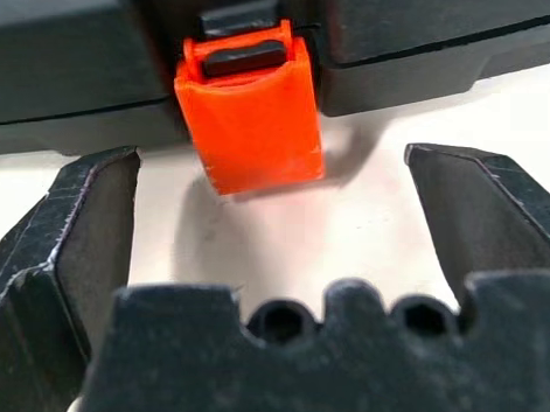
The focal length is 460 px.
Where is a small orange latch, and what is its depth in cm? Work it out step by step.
Position in the image: (249, 119)
Edges: (186, 123), (315, 97)
Span in the image = √((315 - 186)² + (123 - 97)²) = 132 px
Actual span ≈ 2.7 cm
Depth = focal length × actual span / span in the image = 460 × 2.7 / 132 = 9.4 cm
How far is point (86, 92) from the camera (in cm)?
9.9
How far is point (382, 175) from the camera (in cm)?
11.9
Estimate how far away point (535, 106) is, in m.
0.116
